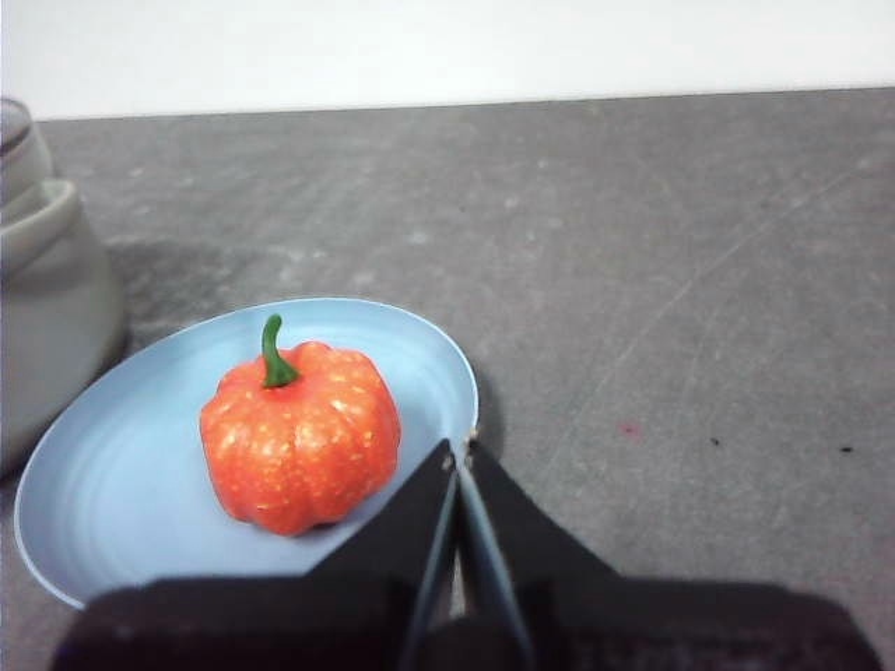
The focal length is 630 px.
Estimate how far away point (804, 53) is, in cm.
64.9
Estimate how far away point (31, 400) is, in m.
0.287
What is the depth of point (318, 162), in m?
0.630
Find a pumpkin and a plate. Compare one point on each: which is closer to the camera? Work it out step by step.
Pumpkin: at (301, 435), depth: about 23.3 cm
Plate: at (127, 477), depth: about 29.6 cm
Comparison: 23.3 < 29.6
Closer: pumpkin
